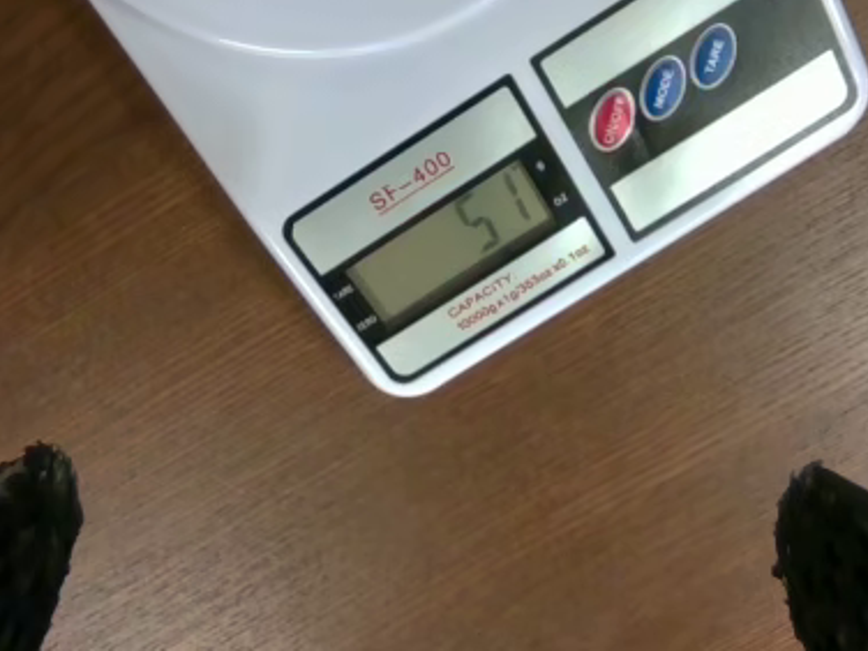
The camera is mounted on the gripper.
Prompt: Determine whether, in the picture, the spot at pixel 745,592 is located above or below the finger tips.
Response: Below

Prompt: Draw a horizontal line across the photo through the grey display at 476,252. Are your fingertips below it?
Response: Yes

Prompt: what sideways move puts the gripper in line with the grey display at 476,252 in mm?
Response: Right: 9 mm

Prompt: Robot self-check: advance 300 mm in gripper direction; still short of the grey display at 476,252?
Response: No

